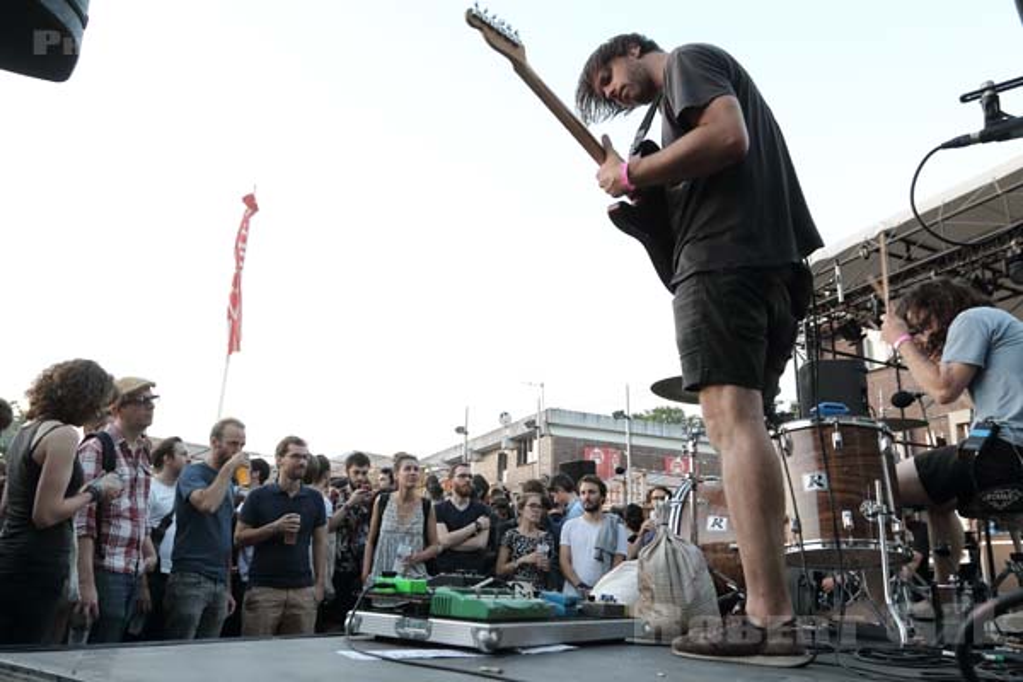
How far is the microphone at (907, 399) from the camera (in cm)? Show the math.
Edge pixels: (893, 406), (921, 393)
True span parallel to the image plane ≈ 22.6 cm
Span in the image = √((921 − 893)² + (406 − 393)²) = 31 px
Focal length ≈ 770 px
Depth = focal length × true span ÷ span in the image = 770 × 22.6 ÷ 31 = 561.4 cm
